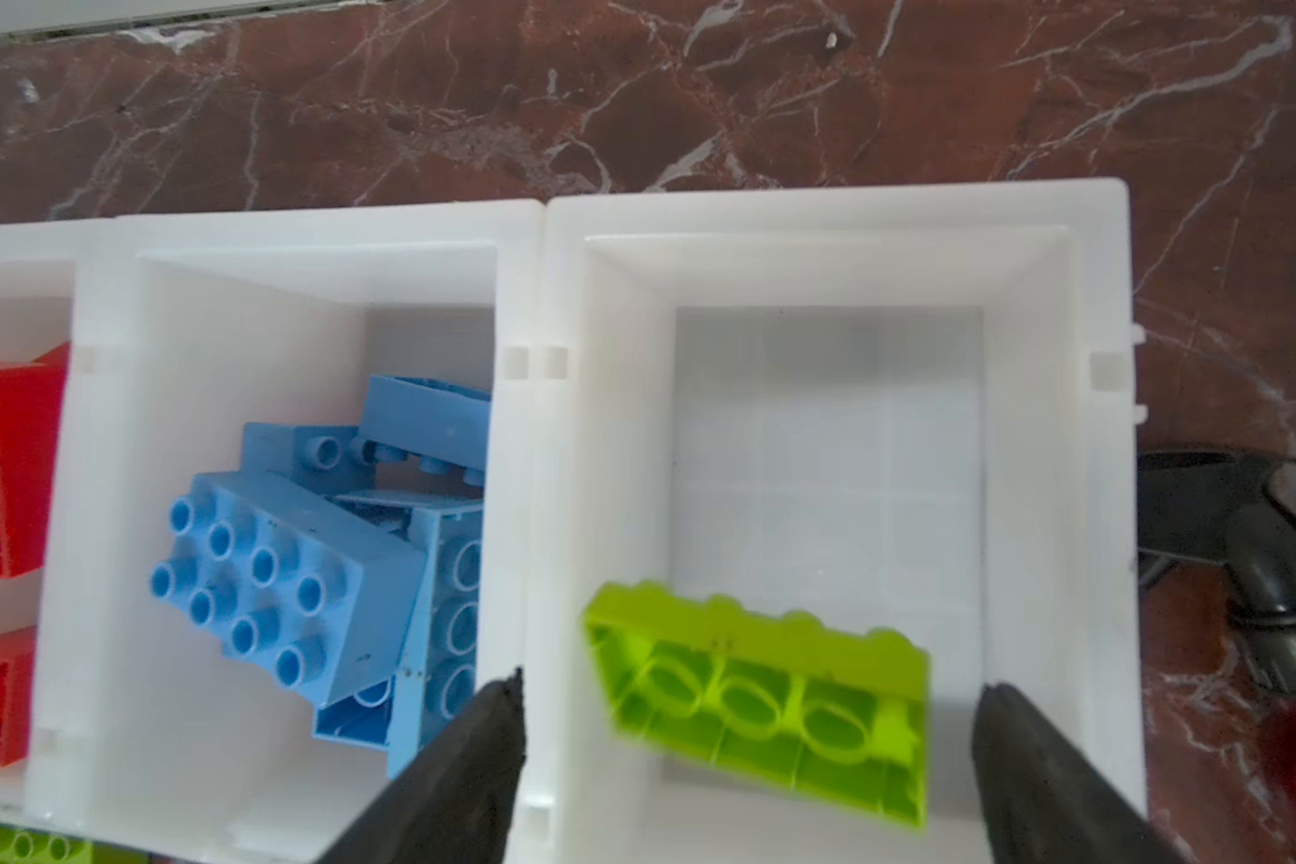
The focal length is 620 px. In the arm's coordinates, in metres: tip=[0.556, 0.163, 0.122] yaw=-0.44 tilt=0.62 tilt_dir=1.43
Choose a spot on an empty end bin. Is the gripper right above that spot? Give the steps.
Empty end bin: at (832, 217)
Spot straight below the gripper: (798, 570)
Gap right in the picture ~ 0.015 m
Gap up in the picture ~ 0.080 m
Picture right, in the arm's axes = (cos(yaw), sin(yaw)) = (cos(-0.44), sin(-0.44)) = (0.905, -0.426)
Picture up, in the arm's axes = (-sin(yaw), cos(yaw)) = (0.426, 0.905)
Move = gap right * picture right + gap up * picture up = 0.015 * (0.905, -0.426) + 0.080 * (0.426, 0.905) = (0.048, 0.066) m
Target = tip + move = (0.556, 0.163) + (0.048, 0.066) = (0.604, 0.229) m
Length of the move = sqrt(0.048**2 + 0.066**2) = 0.082 m
Lined up (within 0.02 m)? 0.082 >= 0.02, so no
